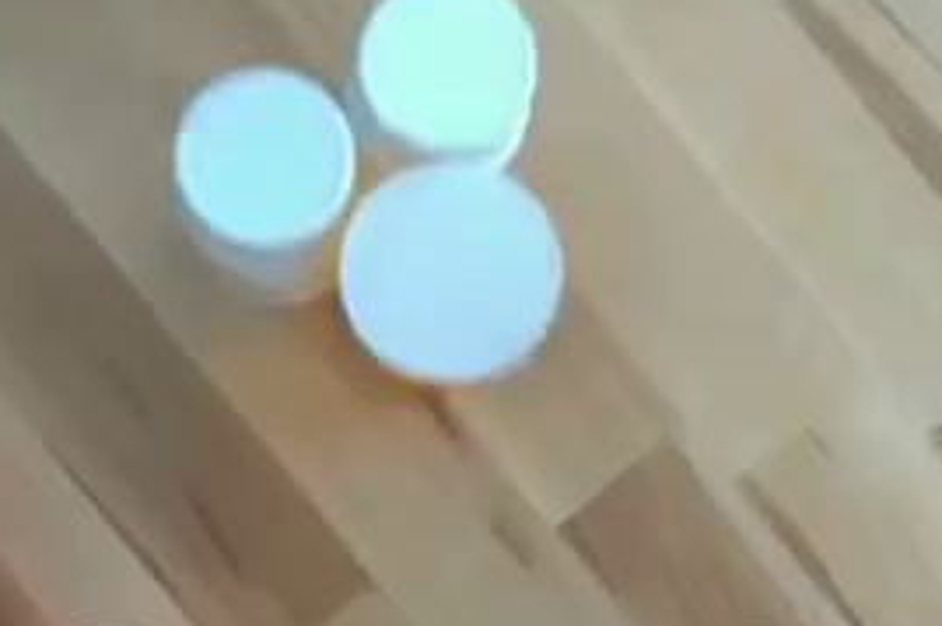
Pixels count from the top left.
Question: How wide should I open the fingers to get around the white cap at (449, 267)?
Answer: Looks like 4.4 centimetres.

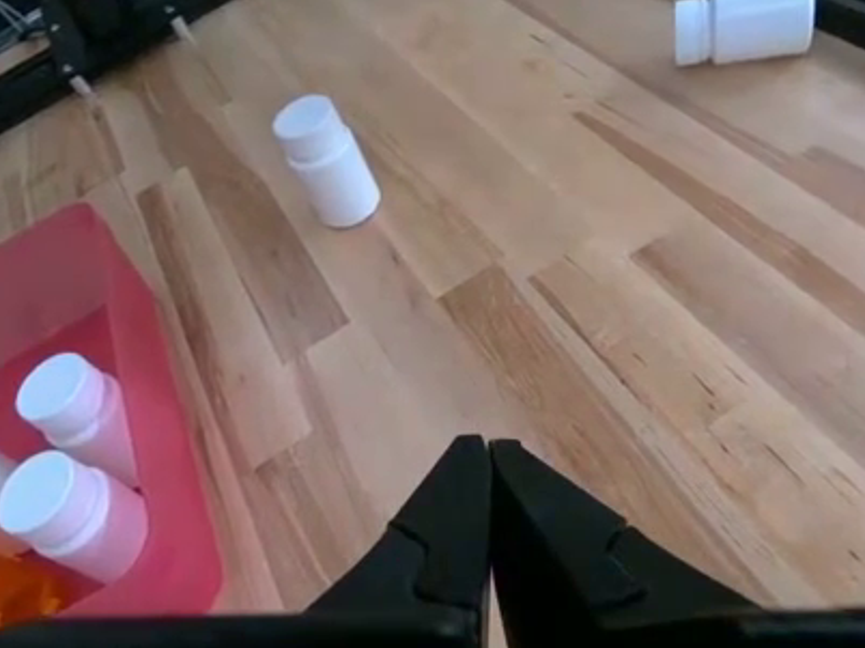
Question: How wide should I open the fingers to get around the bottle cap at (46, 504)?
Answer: Looks like 3.9 centimetres.

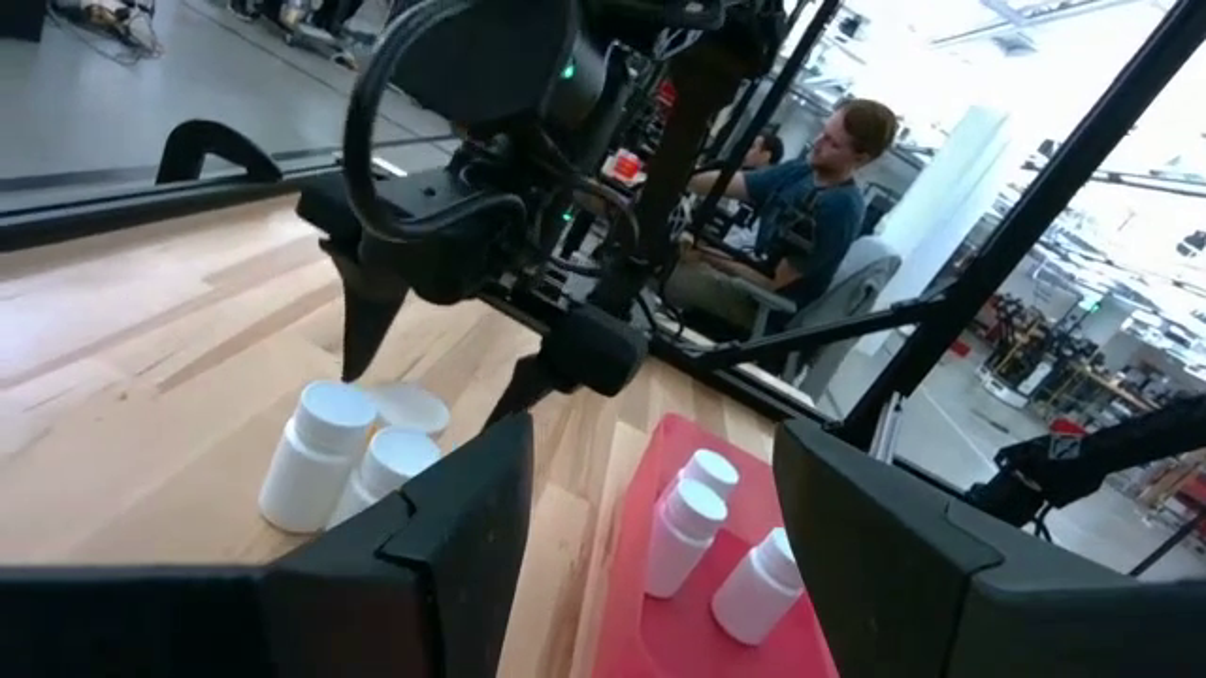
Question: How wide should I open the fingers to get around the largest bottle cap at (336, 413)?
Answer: Looks like 3.2 centimetres.

